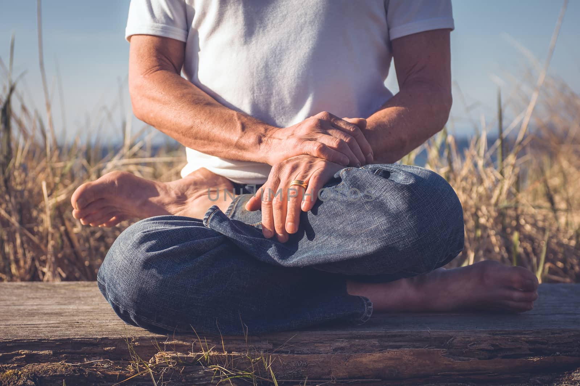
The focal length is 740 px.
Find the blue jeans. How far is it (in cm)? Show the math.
Pixel: (286, 272)
Edges: (106, 298), (460, 216)
Size in pixels = sqrt((460 - 106)^2 + (298 - 216)^2) = 363 px
Real size: about 53.0 cm
Distance = focal length * real size / size in pixels = 740 * 53.0 / 363 = 108.0 cm
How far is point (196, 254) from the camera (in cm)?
108.8
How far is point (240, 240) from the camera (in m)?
1.10
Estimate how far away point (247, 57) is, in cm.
128.0
